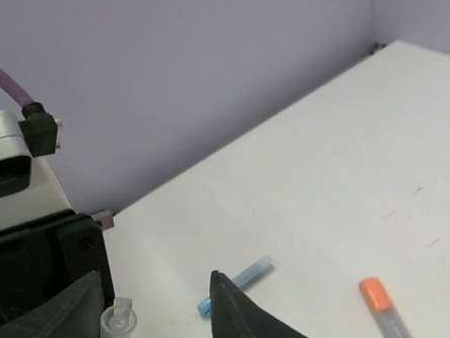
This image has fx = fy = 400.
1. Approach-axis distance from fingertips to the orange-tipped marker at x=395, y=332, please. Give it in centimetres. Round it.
11
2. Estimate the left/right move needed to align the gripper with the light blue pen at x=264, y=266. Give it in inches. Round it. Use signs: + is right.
5
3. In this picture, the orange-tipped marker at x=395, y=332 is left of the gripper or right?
right
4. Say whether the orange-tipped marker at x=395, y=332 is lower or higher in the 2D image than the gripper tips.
lower
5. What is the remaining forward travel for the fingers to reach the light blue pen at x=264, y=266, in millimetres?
224
